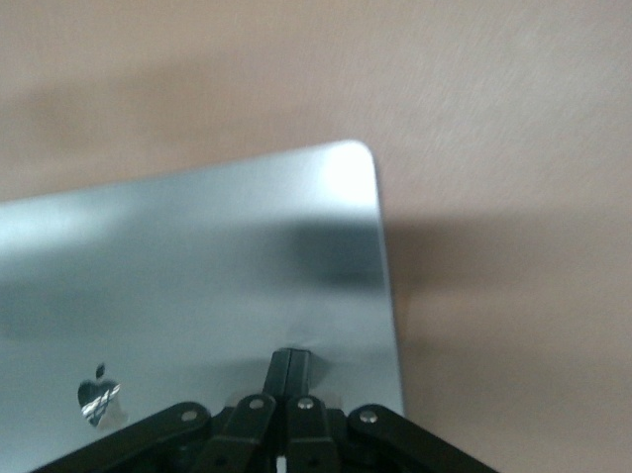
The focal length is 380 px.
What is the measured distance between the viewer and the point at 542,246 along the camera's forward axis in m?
0.143

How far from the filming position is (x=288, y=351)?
0.517 ft

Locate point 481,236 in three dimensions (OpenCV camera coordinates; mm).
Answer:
(64, 0, 148)

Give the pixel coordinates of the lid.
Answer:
[197, 276]

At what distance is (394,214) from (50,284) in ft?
0.576

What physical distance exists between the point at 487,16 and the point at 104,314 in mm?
210

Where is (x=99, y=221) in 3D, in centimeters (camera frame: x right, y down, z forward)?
(-10.3, -0.7, 18.2)

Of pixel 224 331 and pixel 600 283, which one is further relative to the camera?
pixel 224 331

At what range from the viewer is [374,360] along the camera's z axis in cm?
15.6

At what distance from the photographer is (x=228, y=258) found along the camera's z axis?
6.53 inches

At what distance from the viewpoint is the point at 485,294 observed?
0.493 feet

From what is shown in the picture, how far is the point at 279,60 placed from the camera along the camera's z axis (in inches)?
6.28

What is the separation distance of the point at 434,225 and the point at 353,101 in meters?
0.059

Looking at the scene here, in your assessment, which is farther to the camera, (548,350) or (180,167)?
(180,167)

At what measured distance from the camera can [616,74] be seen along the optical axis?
129 millimetres

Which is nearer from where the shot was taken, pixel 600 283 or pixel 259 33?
pixel 600 283

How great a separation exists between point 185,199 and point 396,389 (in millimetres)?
120

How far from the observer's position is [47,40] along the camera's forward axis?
0.621ft
